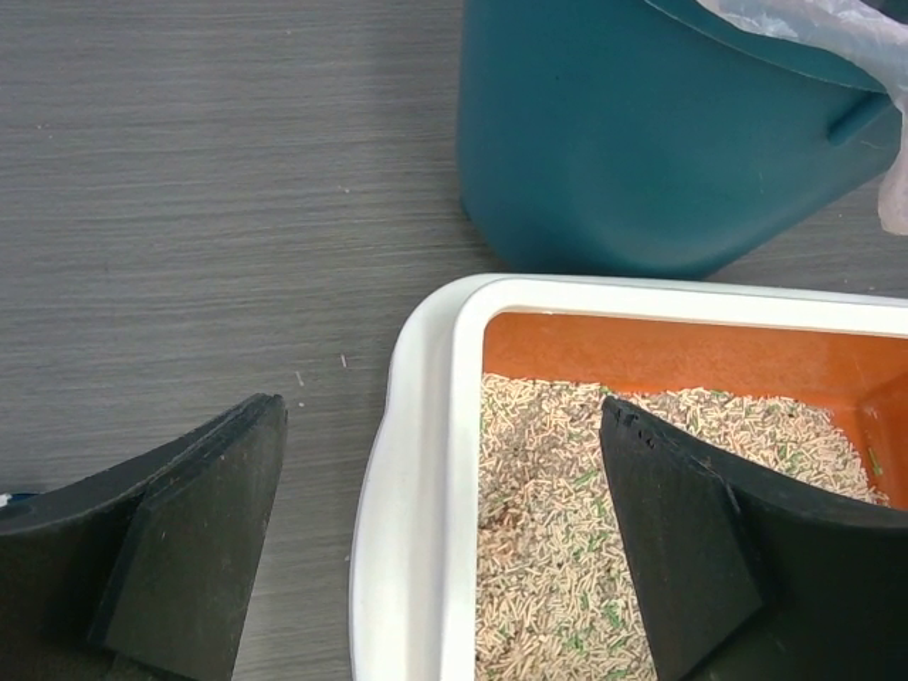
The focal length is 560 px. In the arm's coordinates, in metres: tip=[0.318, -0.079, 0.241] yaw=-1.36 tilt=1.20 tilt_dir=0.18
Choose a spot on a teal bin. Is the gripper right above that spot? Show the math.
Teal bin: pixel (639, 144)
Spot straight below the gripper: (425, 458)
Offset right in the image ≈ 0.077 m
Offset up in the image ≈ 0.111 m
Image right, in the arm's axes = (cos(yaw), sin(yaw)) = (cos(-1.36), sin(-1.36)) = (0.209, -0.978)
Image up, in the arm's axes = (-sin(yaw), cos(yaw)) = (0.978, 0.209)
Move = offset right * image right + offset up * image up = 0.077 * (0.209, -0.978) + 0.111 * (0.978, 0.209) = (0.125, -0.052) m
Target = tip + move = (0.318, -0.079) + (0.125, -0.052) = (0.443, -0.131) m
Distance to move = sqrt(0.125^2 + (-0.052)^2) = 0.135 m
Lined up (within 0.02 m)? 0.135 >= 0.02, so no
